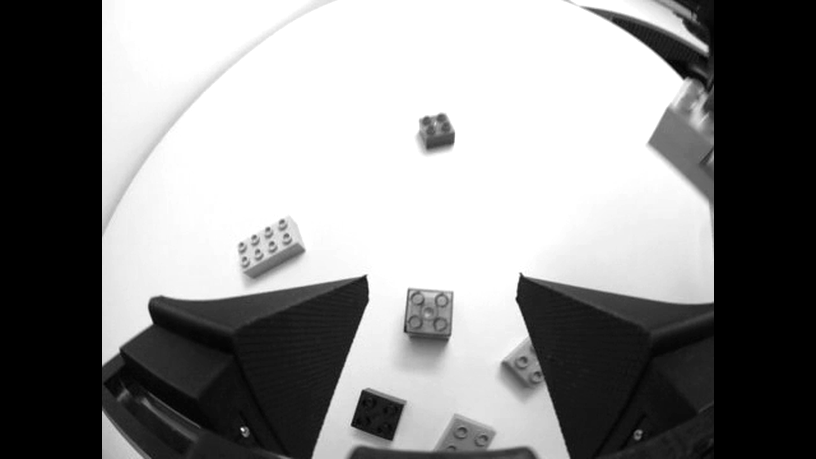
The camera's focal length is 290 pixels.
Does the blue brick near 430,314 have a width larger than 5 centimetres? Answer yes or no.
no

